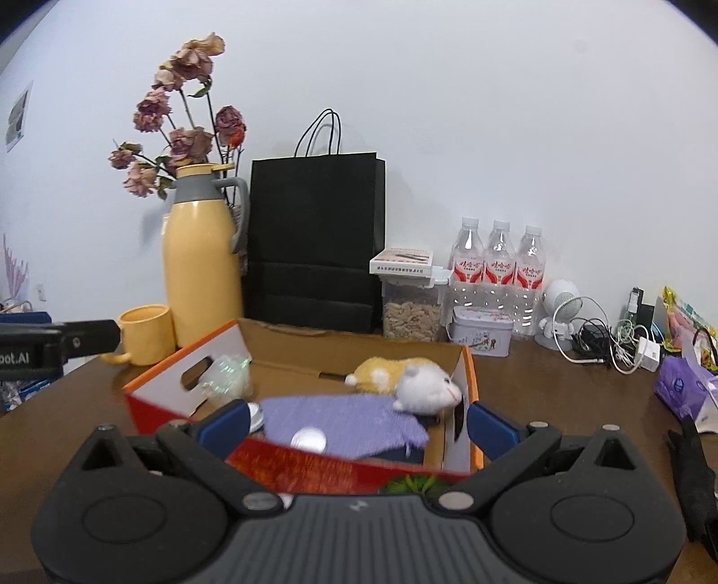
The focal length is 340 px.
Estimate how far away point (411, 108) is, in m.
0.55
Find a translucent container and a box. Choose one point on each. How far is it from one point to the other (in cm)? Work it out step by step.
Translucent container: pixel (412, 301), depth ≈ 55.7 cm
Box: pixel (484, 331), depth ≈ 53.2 cm
Gap across the image ≈ 13.1 cm
Depth gap = 55.7 - 53.2 = 2.5 cm
Distance = √(gap across the image² + depth gap²) = √(13.1² + 2.5²) = 13.3 cm
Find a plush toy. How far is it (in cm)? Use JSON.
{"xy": [377, 376], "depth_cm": 37.0}
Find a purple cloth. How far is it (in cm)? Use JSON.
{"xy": [362, 426], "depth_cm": 29.6}
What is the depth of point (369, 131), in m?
0.59
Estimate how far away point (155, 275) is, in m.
0.83
